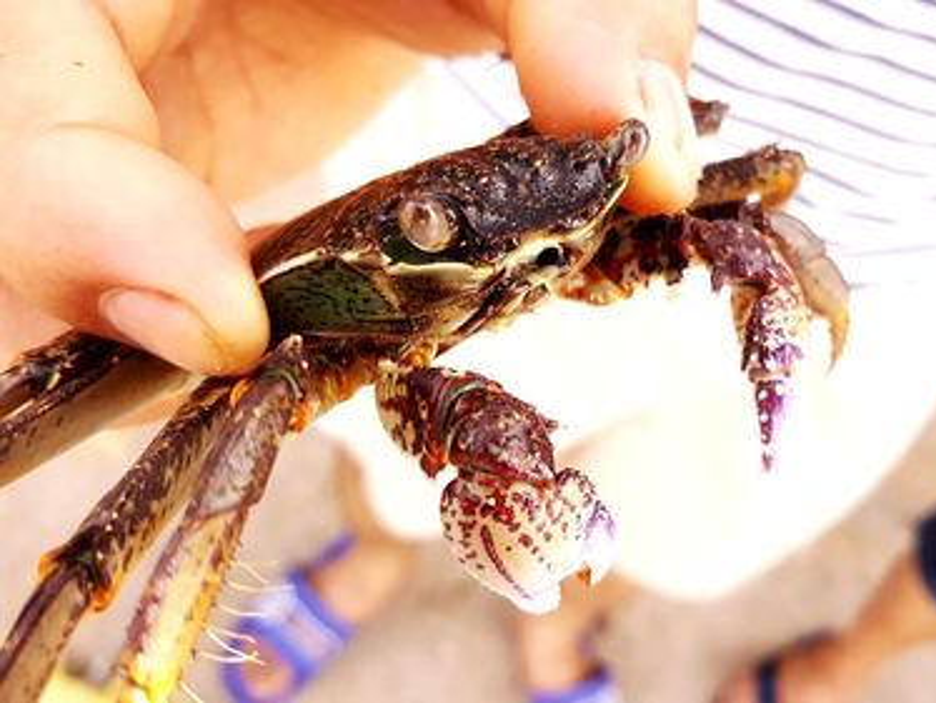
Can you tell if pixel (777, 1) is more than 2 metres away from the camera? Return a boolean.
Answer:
False
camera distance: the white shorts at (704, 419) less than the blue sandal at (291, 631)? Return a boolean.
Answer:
True
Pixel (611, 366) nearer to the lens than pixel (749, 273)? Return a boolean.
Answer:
False
